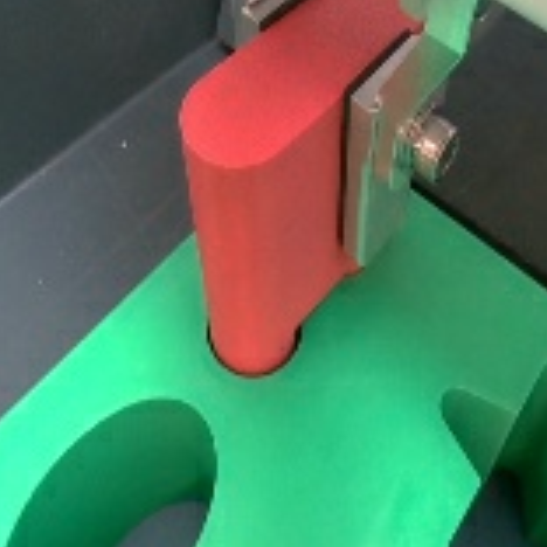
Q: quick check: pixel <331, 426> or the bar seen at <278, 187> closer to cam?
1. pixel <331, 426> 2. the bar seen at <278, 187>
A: 2. the bar seen at <278, 187>
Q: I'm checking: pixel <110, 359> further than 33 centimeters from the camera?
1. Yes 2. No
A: 2. No
